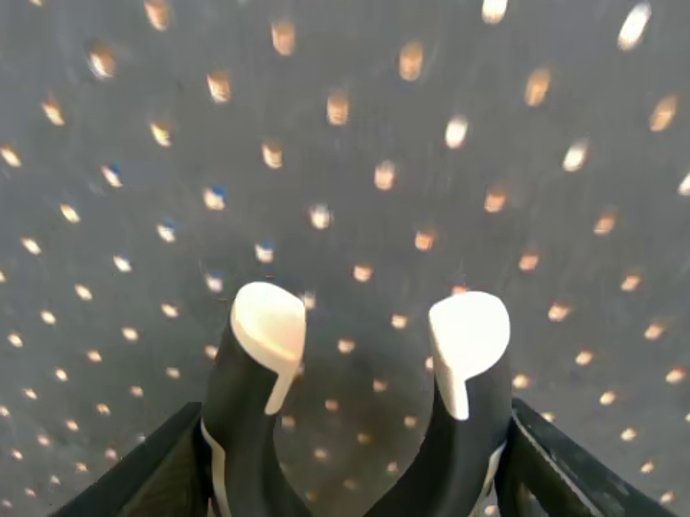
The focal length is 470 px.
How far from the camera would you say point <495, 154> is? Write numbers in words. Answer: Ten centimetres
What's nearer the camera in this picture, point <549, 194> or point <633, 351>? Answer: Point <549, 194>
How far away does point <243, 455> sit from the point where this was shot? Write numbers in words. Answer: Nine centimetres
Please report the distance between the lens and point <197, 277>. Write numbers in words. Answer: Thirteen centimetres
